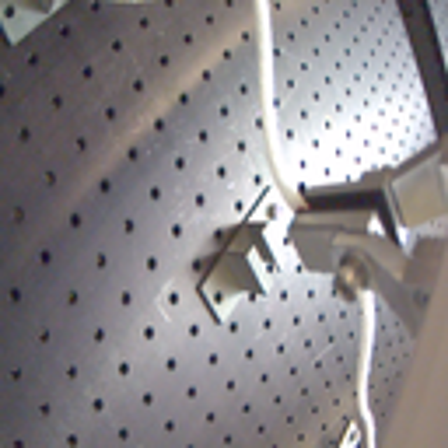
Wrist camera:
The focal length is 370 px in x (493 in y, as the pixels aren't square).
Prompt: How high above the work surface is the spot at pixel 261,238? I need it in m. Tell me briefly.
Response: Its height is 0.024m.

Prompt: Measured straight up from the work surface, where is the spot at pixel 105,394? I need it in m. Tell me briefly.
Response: Its height is 0.000m.

